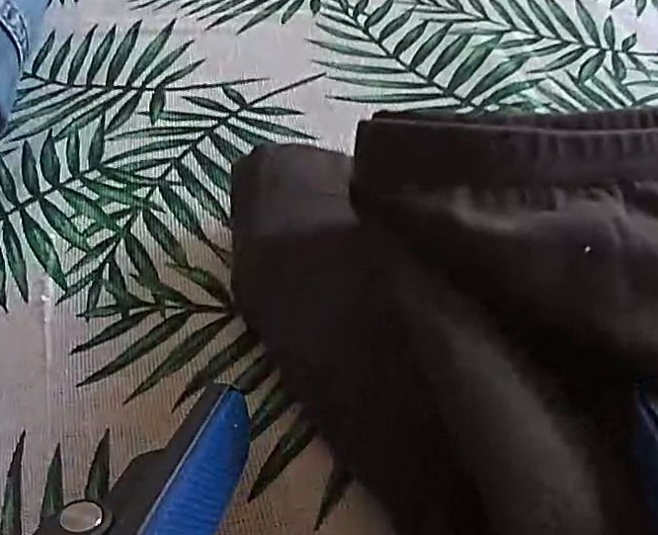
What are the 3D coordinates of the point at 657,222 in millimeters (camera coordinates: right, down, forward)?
(63, -8, 106)

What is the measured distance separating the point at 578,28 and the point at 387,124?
19.1 cm

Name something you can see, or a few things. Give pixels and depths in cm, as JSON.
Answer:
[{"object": "dark pants", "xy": [576, 291], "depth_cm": 10.0}, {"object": "bed", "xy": [448, 14], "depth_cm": 25.2}]

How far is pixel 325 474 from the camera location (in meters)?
0.122

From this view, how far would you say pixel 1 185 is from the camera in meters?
0.183

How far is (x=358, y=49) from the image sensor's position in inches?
9.05

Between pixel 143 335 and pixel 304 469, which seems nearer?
pixel 304 469

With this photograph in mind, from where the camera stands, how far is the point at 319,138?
193 millimetres

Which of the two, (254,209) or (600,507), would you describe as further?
(254,209)

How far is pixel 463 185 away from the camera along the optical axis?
4.38 inches

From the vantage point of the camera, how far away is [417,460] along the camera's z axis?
4.45 inches

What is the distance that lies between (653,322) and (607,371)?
0.012 metres

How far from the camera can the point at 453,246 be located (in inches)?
4.26

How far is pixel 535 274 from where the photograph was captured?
102mm

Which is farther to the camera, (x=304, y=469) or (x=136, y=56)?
(x=136, y=56)

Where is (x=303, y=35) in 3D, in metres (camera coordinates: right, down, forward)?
(-0.012, -0.095, 0.239)

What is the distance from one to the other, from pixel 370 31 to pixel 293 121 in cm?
7.0
